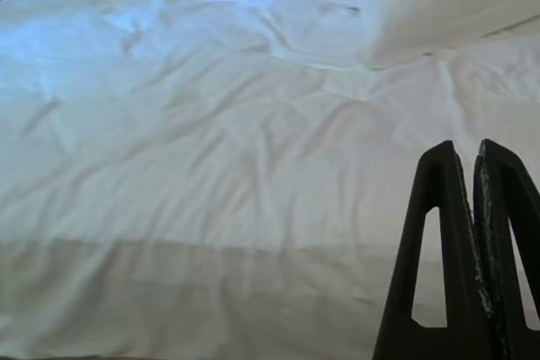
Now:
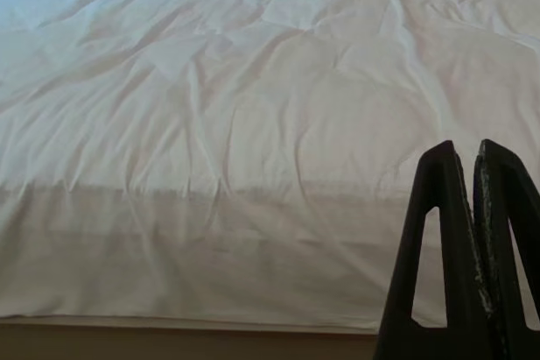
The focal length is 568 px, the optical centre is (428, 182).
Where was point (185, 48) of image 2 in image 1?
[256, 116]
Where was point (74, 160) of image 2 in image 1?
[156, 217]
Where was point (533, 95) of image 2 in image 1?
out of view
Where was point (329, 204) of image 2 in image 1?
[382, 265]
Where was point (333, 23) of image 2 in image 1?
[388, 94]
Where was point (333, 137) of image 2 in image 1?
[388, 203]
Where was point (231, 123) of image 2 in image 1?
[295, 187]
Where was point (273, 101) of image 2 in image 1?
[333, 167]
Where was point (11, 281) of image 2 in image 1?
[92, 325]
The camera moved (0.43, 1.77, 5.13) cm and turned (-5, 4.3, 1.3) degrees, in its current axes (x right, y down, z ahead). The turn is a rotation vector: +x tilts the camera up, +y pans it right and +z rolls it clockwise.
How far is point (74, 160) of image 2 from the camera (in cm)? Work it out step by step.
In image 1: (156, 217)
Lens distortion: small
Corrected for the turn = (156, 217) rotated by (5, -4.3, -1.3) degrees = (103, 175)
Shift in x = 103 - 74 = 29 px
Pixels from centre = 103 - 428 = -325 px
Depth = (focal length * move right - pixels from centre * move ahead) / shift = (568 * 0.43 - (-325) * 5.13) / 29 = (244.24 - (-1667.25)) / 29 = 1911.49 / 29 = 65.9 cm
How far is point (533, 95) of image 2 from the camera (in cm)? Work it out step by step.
In image 1: out of view, so can't triangulate
Depth by eye ≈ 68.5 cm
